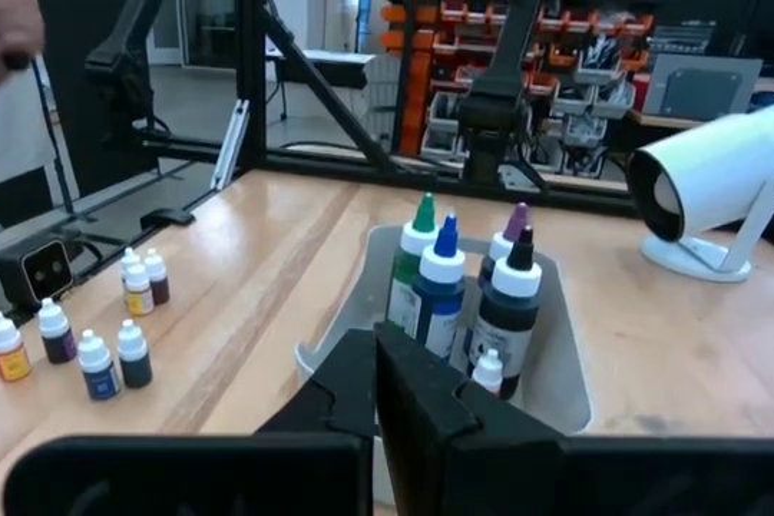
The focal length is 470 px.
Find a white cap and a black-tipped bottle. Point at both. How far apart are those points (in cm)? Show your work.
White cap: at (132, 344), depth ≈ 29.8 cm
Black-tipped bottle: at (508, 310), depth ≈ 27.9 cm
Difference across the image ≈ 23.5 cm
Depth difference = 29.8 - 27.9 = 1.9 cm
Total distance = √(difference across the image² + depth difference²) = √(23.5² + 1.9²) = 23.6 cm
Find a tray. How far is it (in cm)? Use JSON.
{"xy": [552, 396], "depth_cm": 27.2}
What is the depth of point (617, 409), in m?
0.315
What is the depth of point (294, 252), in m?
0.502
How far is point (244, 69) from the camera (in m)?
0.685
